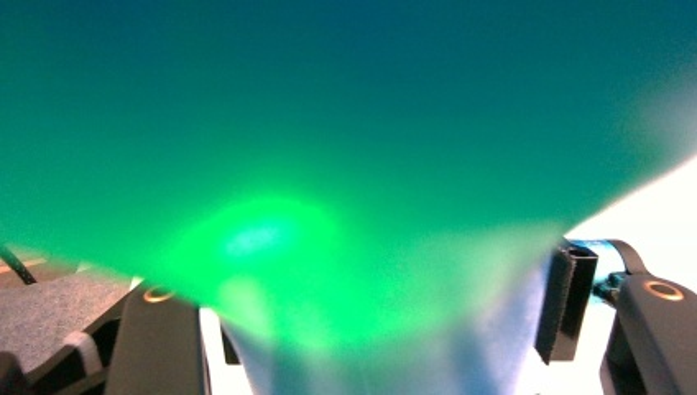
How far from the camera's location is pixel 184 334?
5.6cm

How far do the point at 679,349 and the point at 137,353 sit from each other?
8.2 centimetres

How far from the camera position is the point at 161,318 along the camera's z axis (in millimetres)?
59

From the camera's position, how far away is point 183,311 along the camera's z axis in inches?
2.39

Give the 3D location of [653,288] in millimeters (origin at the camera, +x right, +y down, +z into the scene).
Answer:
(58, 17, 67)

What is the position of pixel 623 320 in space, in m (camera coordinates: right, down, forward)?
(0.050, 0.022, 0.064)

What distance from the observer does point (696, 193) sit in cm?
19.7

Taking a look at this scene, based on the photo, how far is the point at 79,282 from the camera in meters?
0.273

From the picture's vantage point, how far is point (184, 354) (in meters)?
0.052

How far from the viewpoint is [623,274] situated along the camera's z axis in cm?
7.7

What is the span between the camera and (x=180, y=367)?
50 mm

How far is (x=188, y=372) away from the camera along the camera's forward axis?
49mm

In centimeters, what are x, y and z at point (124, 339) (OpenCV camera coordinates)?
(-3.4, 2.2, 5.5)
